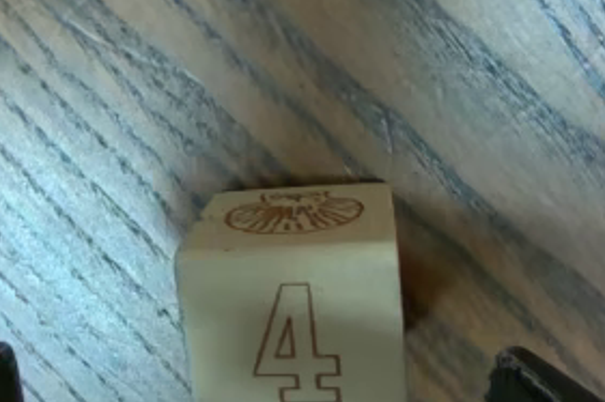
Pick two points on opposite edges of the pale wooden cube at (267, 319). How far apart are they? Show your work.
True span ≈ 2.9 cm
Edge pixels: (184, 325), (401, 310)
Apparent span = √((401 - 184)² + (325 - 310)²) = 218 px
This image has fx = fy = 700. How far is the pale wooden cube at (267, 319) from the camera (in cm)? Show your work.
Depth = focal length × true span / apparent span = 700 × 2.9 / 218 = 9.3 cm
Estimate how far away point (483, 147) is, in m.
0.115
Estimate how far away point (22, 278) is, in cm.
13.3
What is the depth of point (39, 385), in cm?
13.7
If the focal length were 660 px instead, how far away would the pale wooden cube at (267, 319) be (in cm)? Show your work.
Depth = focal length × true span / apparent span = 660 × 2.9 / 218 = 8.8 cm
